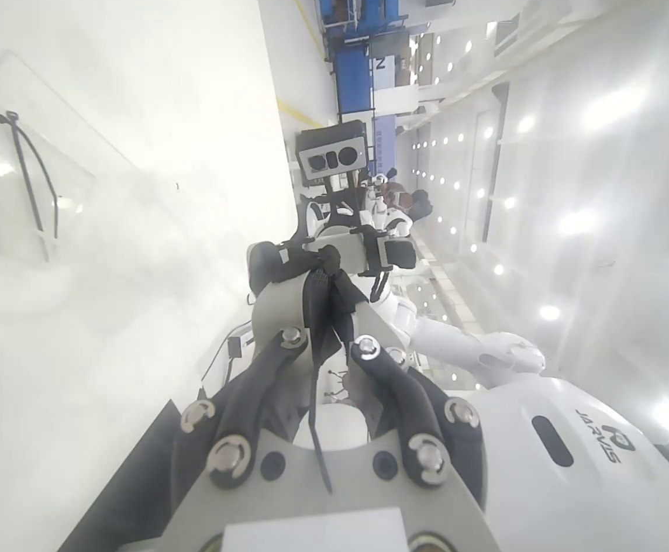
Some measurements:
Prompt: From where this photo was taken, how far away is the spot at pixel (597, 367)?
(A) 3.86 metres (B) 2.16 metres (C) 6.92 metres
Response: A

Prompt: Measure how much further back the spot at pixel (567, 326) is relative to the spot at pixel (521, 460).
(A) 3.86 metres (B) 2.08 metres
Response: A

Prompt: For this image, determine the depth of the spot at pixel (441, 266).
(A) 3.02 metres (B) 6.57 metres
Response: B

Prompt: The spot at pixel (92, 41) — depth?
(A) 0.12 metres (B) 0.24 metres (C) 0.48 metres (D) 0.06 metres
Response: B

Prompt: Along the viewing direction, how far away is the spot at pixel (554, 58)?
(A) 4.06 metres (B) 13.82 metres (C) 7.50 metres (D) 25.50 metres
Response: A

